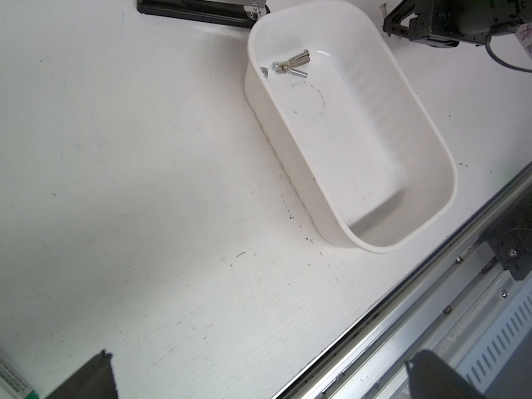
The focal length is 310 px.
How far from the tips of my gripper is the white storage box at (363, 154)? A rough figure will do. Reply in plain English.
From the fingertips, the distance to the white storage box at (363, 154) comes to 12 inches.
